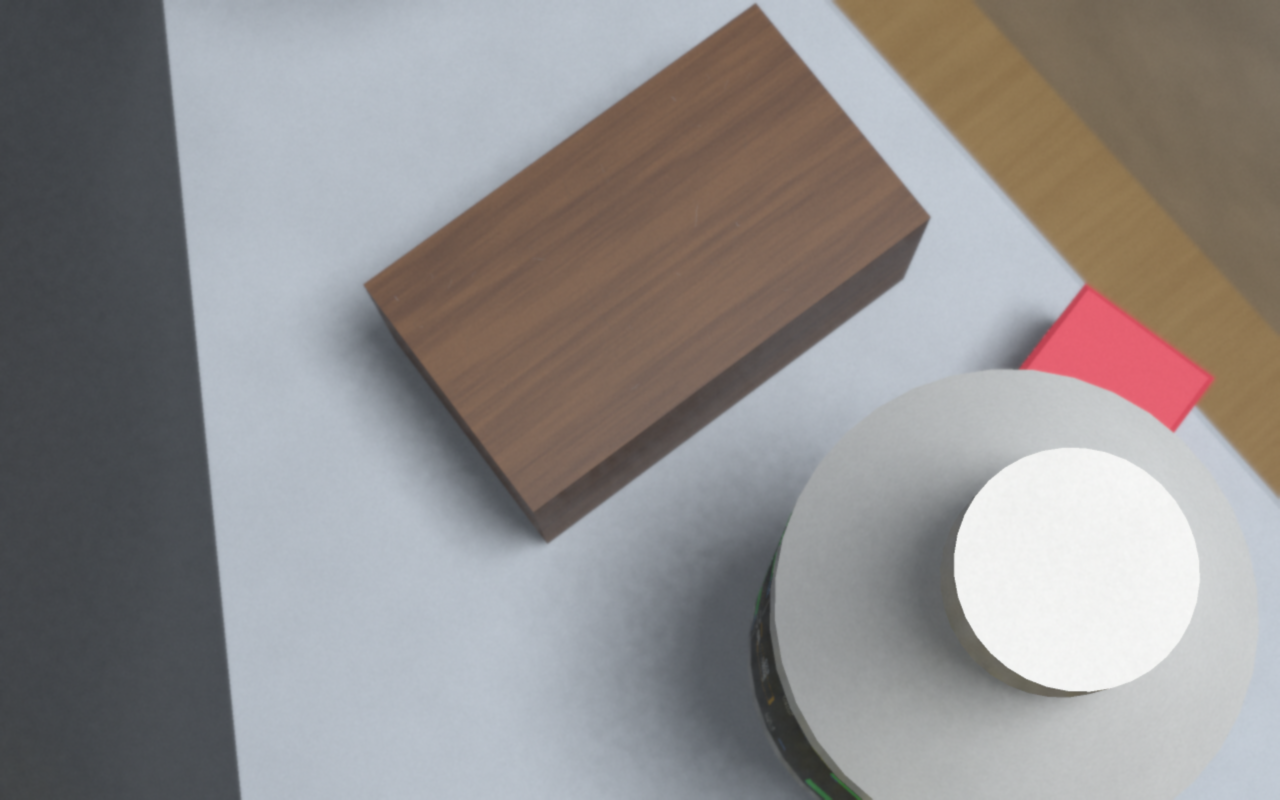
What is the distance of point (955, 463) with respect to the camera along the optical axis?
0.274 metres

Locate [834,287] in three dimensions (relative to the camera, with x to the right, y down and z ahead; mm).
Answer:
(35, -20, 357)

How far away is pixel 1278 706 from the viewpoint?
0.383 m

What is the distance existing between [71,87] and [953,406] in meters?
0.152

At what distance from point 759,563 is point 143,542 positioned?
0.394ft

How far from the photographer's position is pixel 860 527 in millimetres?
279

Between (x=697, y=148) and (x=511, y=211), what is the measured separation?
3.5 centimetres

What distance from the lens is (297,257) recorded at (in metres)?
0.403

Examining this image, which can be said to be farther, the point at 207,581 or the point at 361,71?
the point at 361,71

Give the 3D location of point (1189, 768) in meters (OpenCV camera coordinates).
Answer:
(0.077, 0.052, 0.281)

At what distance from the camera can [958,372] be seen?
397mm

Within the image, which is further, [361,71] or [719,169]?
[361,71]

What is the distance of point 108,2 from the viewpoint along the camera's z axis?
1.192ft

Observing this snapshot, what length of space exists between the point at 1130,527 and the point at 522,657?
166 millimetres

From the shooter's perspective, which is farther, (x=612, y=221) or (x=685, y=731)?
(x=685, y=731)

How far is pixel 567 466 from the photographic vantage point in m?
0.351

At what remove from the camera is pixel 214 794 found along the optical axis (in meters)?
0.359
